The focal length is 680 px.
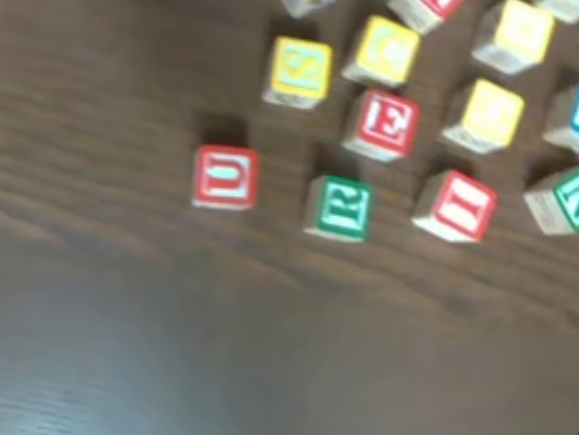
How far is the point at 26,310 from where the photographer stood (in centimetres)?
35.8

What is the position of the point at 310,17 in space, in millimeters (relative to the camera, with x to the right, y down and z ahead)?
(12, -119, 400)

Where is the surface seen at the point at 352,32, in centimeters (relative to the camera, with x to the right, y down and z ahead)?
(3.7, -11.1, 40.5)

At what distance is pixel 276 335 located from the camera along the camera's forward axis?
0.386 meters

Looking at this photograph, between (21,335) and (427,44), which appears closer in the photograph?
(21,335)

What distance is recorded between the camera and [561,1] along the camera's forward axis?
414 mm

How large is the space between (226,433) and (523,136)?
0.250m

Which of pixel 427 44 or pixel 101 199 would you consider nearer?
pixel 101 199

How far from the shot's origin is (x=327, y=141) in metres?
0.398

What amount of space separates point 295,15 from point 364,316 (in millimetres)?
179

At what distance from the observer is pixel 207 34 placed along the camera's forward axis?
38.7cm

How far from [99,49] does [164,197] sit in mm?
92

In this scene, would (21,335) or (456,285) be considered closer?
(21,335)

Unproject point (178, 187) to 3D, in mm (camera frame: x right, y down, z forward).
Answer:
(-63, -17, 379)

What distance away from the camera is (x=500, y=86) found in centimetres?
42.3

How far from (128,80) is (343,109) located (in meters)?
0.126

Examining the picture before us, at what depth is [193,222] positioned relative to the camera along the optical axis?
379 mm

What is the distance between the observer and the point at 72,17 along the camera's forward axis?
37.1cm

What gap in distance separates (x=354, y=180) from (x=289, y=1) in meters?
0.110

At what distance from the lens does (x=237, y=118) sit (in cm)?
38.8

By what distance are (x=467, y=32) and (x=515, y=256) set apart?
0.458ft
